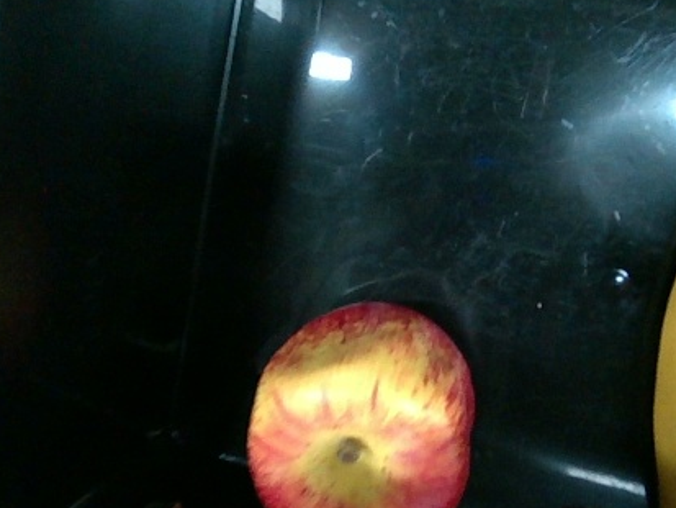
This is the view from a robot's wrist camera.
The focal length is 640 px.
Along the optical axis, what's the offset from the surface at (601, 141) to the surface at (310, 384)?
about -3.1 cm
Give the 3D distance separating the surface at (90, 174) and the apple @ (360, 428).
about 9.8 cm
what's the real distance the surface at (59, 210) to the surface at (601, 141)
about 16.1 cm
